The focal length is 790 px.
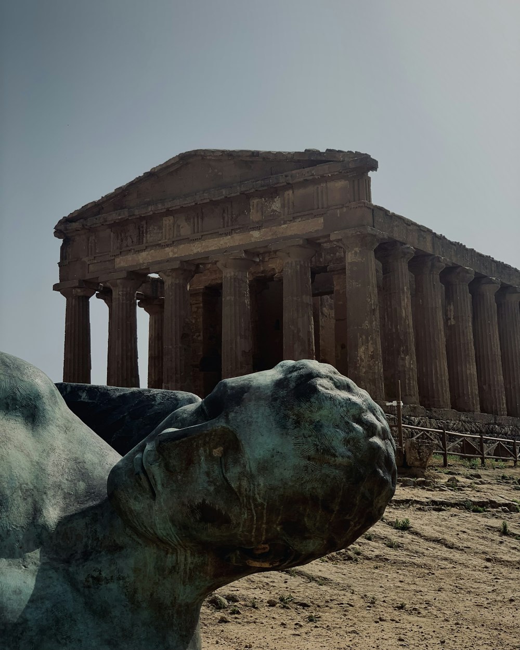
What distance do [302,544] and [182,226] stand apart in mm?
23304

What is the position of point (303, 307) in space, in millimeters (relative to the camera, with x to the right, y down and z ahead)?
(1220, -498, 21859)

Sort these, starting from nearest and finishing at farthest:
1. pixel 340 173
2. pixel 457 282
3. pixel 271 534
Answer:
pixel 271 534, pixel 340 173, pixel 457 282

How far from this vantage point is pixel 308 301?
22.0 m

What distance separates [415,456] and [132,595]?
11.5 m

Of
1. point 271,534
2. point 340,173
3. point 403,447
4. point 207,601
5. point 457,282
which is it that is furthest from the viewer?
point 457,282

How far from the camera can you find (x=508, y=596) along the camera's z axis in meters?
7.33

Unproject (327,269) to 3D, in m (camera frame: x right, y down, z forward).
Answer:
(2.17, -1.79, 25.20)

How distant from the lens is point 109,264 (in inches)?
1025

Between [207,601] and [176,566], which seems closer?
[176,566]

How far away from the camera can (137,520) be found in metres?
1.68

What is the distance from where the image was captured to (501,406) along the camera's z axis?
26094 millimetres

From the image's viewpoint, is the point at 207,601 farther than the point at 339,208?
No

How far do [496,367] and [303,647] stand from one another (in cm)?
2281

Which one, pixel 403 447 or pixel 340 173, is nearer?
pixel 403 447

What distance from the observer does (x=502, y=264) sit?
91.8 ft

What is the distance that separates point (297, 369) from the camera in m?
1.72

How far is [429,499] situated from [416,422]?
358 inches

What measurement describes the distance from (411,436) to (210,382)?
38.8 ft

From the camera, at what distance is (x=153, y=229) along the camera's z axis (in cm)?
2519

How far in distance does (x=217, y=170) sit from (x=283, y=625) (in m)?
19.3

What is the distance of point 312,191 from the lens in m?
21.8

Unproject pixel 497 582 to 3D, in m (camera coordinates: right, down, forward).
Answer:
(2.36, 2.56, 7.82)
